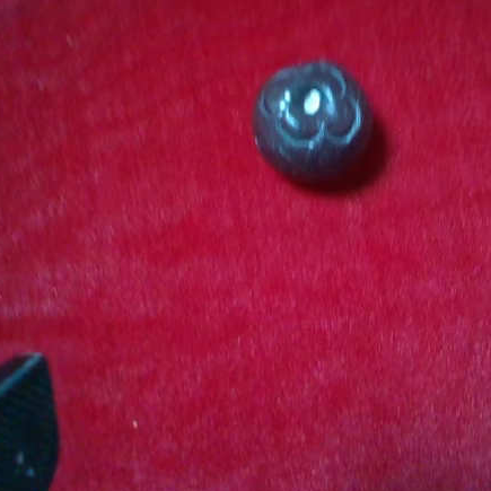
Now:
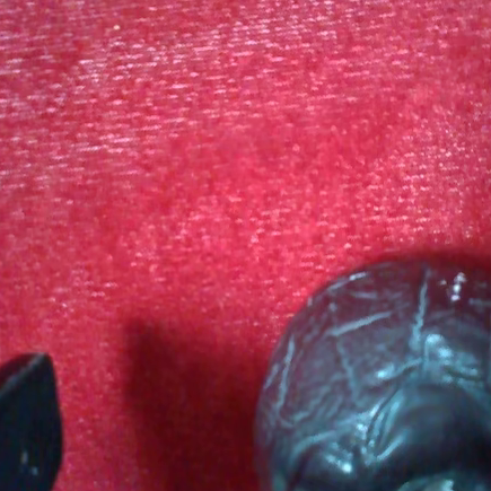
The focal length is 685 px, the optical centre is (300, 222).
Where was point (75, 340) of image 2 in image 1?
[174, 126]
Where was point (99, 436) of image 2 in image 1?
[180, 168]
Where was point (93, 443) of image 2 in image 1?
[177, 171]
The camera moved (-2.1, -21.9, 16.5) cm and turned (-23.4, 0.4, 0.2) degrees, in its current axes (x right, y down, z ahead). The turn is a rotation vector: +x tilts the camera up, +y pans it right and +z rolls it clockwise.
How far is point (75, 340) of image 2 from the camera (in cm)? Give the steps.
Same point in image 1: (174, 126)
Lens distortion: small
Corrected for the turn = (174, 126) rotated by (23.4, -0.4, -0.2) degrees = (147, -196)
Shift in y = -196 - 340 = -536 px
Pixels from centre = -196 - 222 = -418 px
Depth = (focal length * move down - pixels from centre * move ahead) / shift = (685 * (-21.9) - (-418) * 16.5) / (-536) = (-15001.5 - (-6897)) / (-536) = -8104.5 / (-536) = 15.1 cm
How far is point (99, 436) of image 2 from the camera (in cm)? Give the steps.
Same point in image 1: (180, 168)
Lens distortion: small
Corrected for the turn = (180, 168) rotated by (23.4, -0.4, -0.2) degrees = (159, -141)
Shift in y = -141 - 436 = -577 px
Pixels from centre = -141 - 222 = -363 px
Depth = (focal length * move down - pixels from centre * move ahead) / shift = (685 * (-21.9) - (-363) * 16.5) / (-577) = (-15001.5 - (-5989.5)) / (-577) = -9012 / (-577) = 15.6 cm
